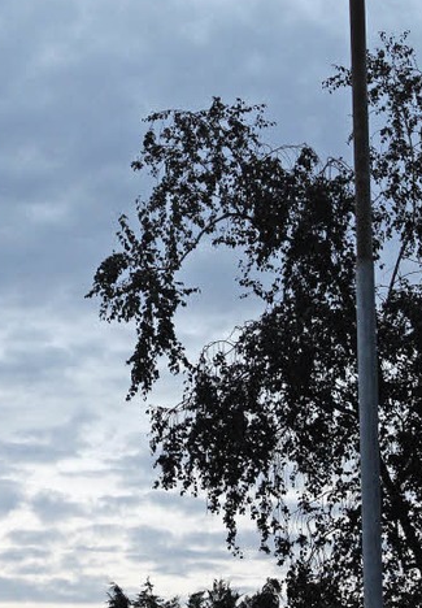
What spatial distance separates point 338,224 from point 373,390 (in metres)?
15.3

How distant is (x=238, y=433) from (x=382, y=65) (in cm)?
665

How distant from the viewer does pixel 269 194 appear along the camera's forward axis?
2962cm

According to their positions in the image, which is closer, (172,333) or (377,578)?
(377,578)

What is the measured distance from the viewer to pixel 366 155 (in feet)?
47.6

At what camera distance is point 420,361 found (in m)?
28.1

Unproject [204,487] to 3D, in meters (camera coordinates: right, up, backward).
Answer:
(-0.11, -2.96, -29.53)

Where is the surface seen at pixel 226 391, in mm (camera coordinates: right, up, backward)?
(246, -1386, -28924)

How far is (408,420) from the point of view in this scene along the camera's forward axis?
93.4 feet

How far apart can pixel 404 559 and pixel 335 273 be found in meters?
4.57

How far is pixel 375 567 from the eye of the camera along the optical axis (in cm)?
1365

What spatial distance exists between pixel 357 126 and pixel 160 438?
15.5 metres

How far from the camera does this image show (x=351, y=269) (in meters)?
29.1

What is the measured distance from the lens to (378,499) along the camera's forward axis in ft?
46.1

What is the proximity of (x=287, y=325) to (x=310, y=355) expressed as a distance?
647 mm

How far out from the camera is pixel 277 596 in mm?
29557

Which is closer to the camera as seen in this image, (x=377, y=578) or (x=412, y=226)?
(x=377, y=578)

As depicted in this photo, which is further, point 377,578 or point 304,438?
point 304,438

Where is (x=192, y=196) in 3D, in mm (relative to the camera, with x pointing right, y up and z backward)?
(-301, 1775, -30090)

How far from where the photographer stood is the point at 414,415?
28507mm

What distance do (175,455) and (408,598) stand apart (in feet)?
14.2
